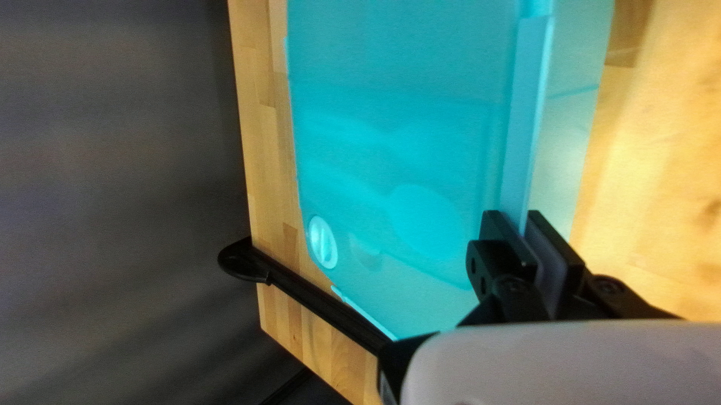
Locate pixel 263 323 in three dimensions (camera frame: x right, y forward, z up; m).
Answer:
(-0.147, 0.614, -0.176)

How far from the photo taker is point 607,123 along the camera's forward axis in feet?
0.74

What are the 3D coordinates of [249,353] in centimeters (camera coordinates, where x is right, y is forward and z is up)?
(-22.0, 79.9, -29.1)

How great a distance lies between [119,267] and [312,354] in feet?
1.00

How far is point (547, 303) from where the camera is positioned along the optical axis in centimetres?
12.6

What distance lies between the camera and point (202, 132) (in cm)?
60.6

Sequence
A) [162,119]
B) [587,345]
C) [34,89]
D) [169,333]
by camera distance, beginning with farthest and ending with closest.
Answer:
[169,333], [162,119], [34,89], [587,345]

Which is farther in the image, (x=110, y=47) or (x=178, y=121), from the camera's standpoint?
(x=178, y=121)

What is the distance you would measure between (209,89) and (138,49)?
10.6 cm

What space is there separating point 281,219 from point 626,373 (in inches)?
17.23

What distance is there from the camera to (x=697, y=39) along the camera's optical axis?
18.9 centimetres

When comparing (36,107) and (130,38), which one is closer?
(36,107)

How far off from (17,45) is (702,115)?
60.6cm

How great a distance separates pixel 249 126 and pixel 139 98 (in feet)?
0.60

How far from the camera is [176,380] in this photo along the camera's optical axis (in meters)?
0.69

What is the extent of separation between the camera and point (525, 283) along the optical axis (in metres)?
0.12

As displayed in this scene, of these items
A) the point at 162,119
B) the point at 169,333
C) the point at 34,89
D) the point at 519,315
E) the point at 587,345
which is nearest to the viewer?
the point at 587,345

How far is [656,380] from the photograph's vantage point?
6.9cm

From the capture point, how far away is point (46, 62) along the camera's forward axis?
454 mm

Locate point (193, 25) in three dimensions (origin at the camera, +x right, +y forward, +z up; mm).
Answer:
(-228, 551, 256)

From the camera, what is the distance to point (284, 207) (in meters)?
0.47

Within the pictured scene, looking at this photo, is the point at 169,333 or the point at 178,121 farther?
the point at 169,333

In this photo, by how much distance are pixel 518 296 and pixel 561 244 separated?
0.103 ft
